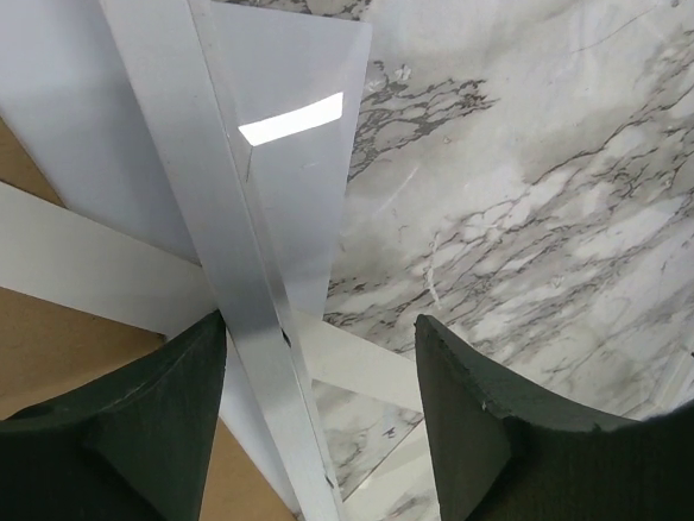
Question: Point (687,393) or point (385,249): which one is farther away from the camera?
A) point (687,393)
B) point (385,249)
Answer: A

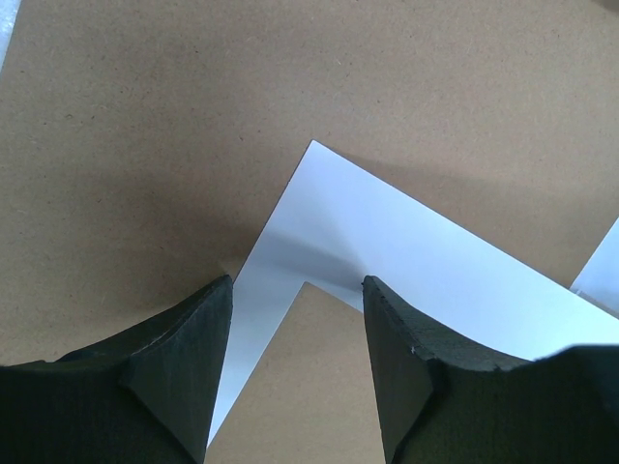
Question: Point (464,47) or point (328,340): which one is farther away from the camera?
A) point (464,47)
B) point (328,340)
Answer: B

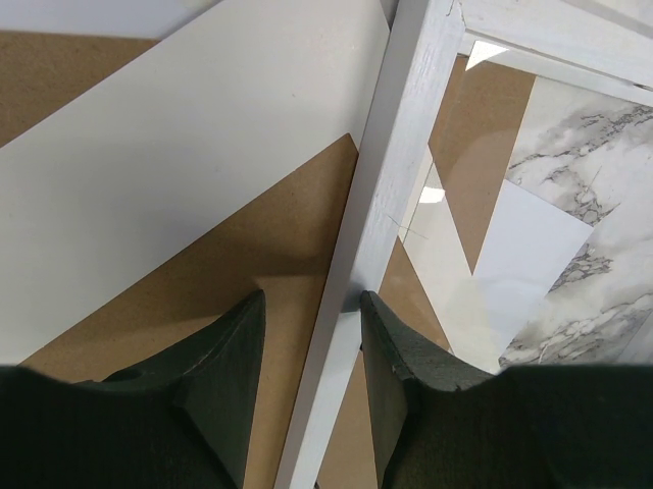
Question: Point (323,393) or point (242,397): which one is farther away from the camera?
A) point (242,397)
B) point (323,393)
Answer: B

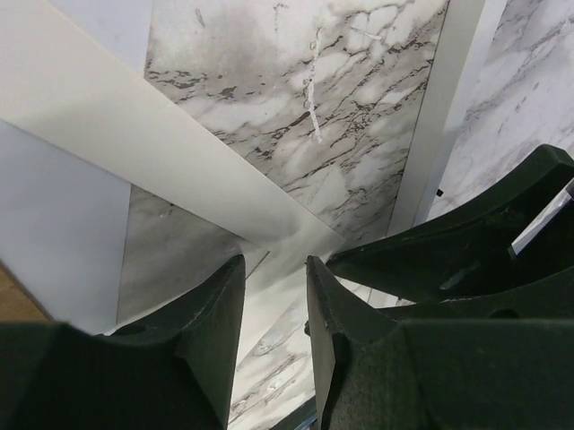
Question: Point (173,120) or point (233,395): which one is farther away from the camera?
A) point (173,120)
B) point (233,395)
Answer: B

